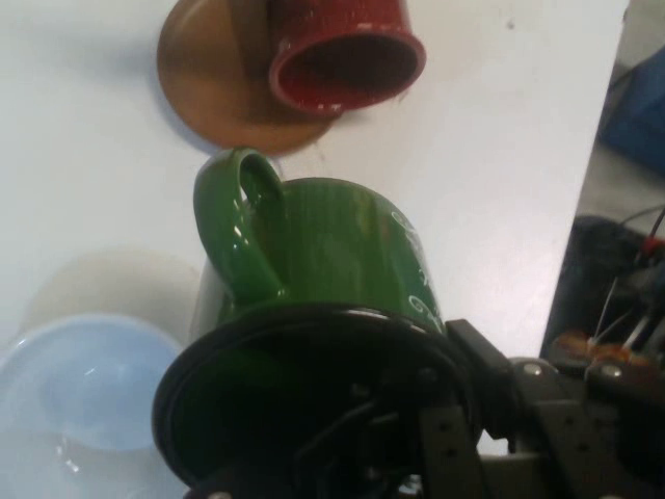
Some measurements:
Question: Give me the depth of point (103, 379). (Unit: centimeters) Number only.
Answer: 44.0

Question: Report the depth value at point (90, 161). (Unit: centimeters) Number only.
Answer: 46.4

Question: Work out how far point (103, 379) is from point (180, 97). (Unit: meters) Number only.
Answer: 0.208

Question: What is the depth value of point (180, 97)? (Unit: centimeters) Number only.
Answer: 45.6

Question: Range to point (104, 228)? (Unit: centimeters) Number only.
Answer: 45.8

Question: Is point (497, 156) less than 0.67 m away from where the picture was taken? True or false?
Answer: true

